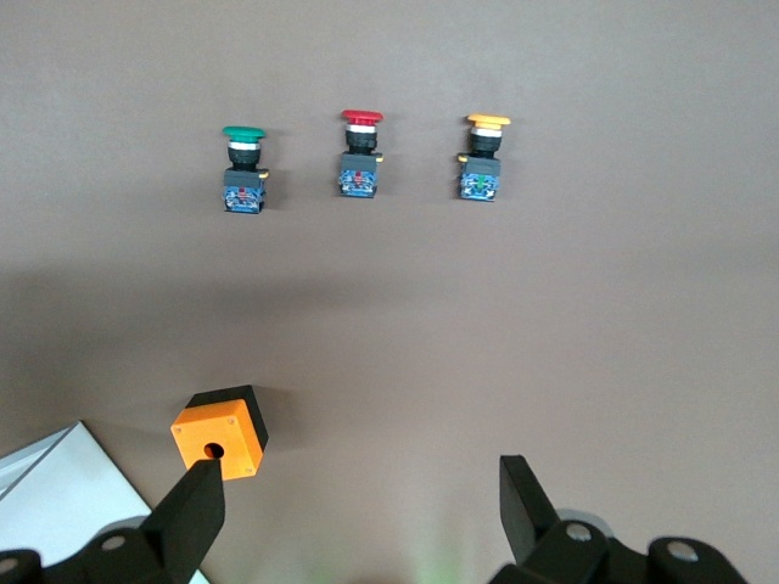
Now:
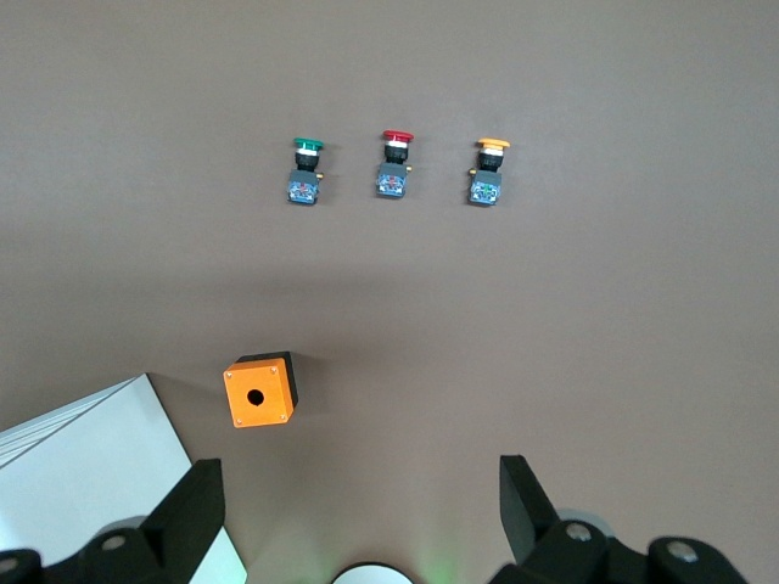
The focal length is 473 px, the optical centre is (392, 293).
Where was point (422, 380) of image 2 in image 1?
[412, 405]
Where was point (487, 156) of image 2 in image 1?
[481, 138]
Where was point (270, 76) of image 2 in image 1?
[181, 39]
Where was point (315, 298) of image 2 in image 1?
[276, 323]
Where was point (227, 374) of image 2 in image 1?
[175, 427]
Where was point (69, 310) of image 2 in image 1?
out of view
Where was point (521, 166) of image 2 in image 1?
[524, 145]
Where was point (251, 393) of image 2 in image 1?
[208, 447]
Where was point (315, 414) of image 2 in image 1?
[290, 450]
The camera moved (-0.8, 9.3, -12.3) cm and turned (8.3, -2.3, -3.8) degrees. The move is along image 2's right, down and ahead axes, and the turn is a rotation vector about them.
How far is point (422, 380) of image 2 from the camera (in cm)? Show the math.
In image 1: (412, 405)
Lens distortion: small
With the camera's turn undone = (412, 405) rotated by (-8.3, 2.3, 3.8) degrees = (422, 483)
Disparity in y = 483 - 380 = 103 px
Pixels from centre = 483 - 293 = 190 px
Depth = (focal length * move down - pixels from centre * move ahead) / disparity = (473 * 9.3 - 190 * (-12.3)) / 103 = (4398.9 - (-2337)) / 103 = 6735.9 / 103 = 65.4 cm
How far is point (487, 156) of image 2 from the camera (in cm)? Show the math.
In image 1: (481, 138)
Lens distortion: small
With the camera's turn undone = (481, 138) rotated by (-8.3, 2.3, 3.8) degrees = (505, 216)
Disparity in y = 216 - 156 = 60 px
Pixels from centre = 216 - 293 = -77 px
Depth = (focal length * move down - pixels from centre * move ahead) / disparity = (473 * 9.3 - (-77) * (-12.3)) / 60 = (4398.9 - 947.1) / 60 = 3451.8 / 60 = 57.5 cm
